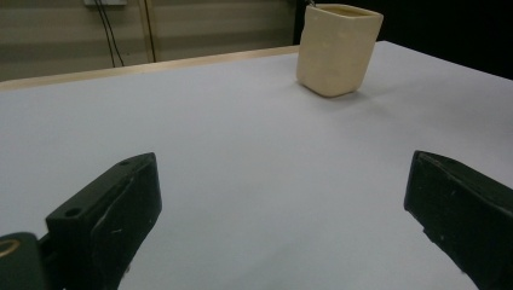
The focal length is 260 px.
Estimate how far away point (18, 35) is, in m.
1.077
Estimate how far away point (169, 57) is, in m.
1.500
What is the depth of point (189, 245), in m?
0.178
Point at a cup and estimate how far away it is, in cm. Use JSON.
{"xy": [340, 30], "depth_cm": 31.7}
